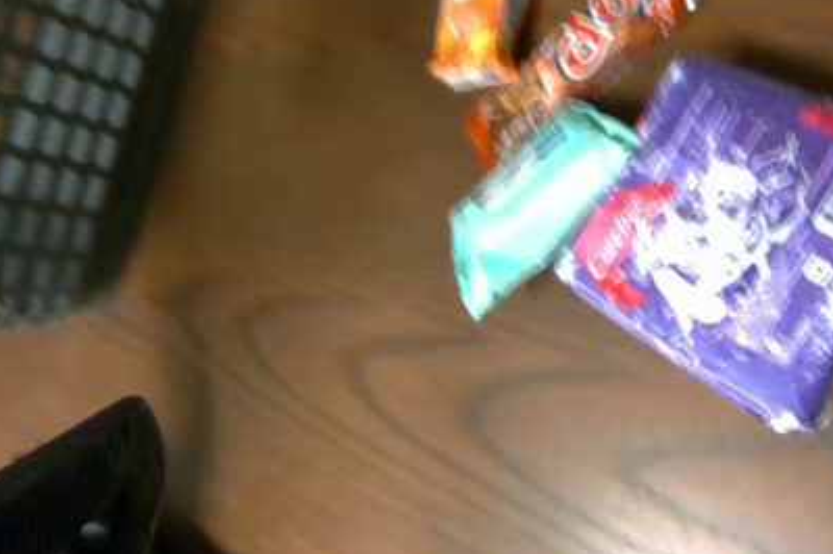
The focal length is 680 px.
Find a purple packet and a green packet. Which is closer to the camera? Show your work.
Purple packet: at (740, 255), depth ≈ 27.1 cm
Green packet: at (517, 219), depth ≈ 34.9 cm
Depths: 27.1 < 34.9
Closer: purple packet
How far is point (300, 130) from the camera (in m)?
0.516
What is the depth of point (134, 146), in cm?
59.0
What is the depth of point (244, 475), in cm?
47.3
